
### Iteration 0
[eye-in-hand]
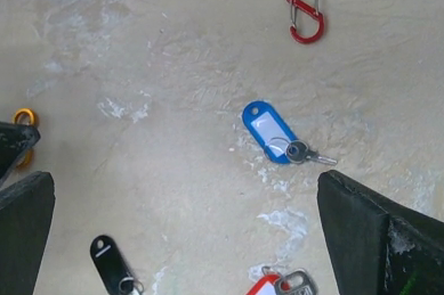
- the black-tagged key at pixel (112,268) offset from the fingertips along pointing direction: 0.047m.

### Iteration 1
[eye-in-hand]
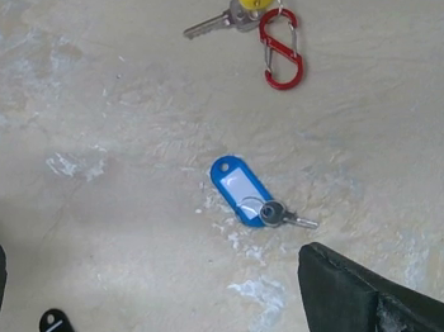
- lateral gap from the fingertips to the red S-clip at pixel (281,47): 0.077m right.

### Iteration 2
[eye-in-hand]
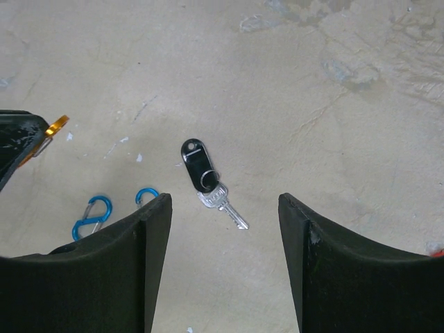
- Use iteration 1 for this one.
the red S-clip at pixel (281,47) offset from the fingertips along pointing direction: 0.176m.
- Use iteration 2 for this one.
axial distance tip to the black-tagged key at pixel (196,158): 0.075m.
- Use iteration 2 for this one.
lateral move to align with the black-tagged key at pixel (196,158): 0.025m left.
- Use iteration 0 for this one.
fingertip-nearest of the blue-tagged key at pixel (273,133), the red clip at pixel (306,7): The blue-tagged key.
